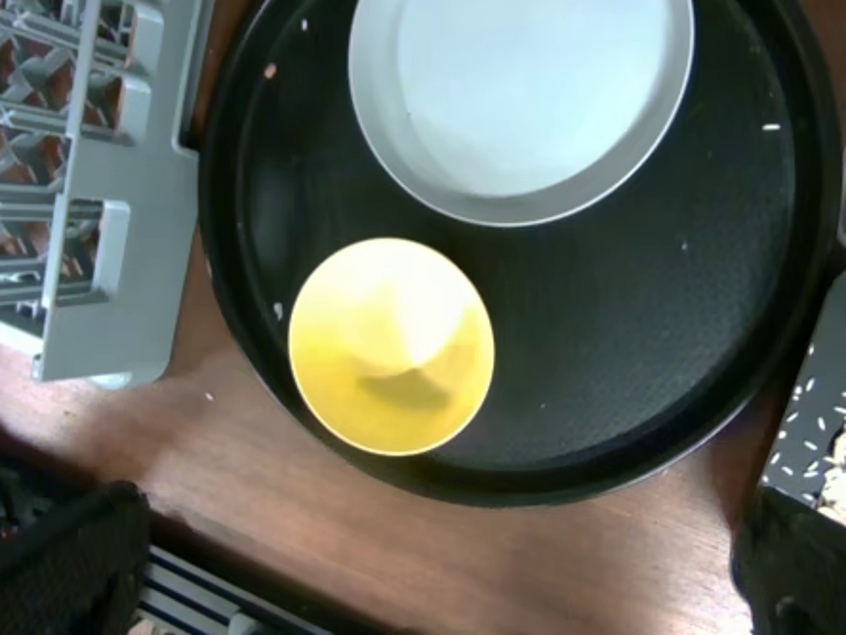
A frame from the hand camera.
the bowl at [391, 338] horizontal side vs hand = Left
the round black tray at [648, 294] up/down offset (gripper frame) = 7.5 cm down
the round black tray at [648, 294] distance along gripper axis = 24.3 cm
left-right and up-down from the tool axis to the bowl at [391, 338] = 3.1 cm left / 11.7 cm down
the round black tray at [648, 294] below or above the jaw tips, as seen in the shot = Above
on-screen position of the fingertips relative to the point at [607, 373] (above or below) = Below
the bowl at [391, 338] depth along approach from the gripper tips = 26.8 cm
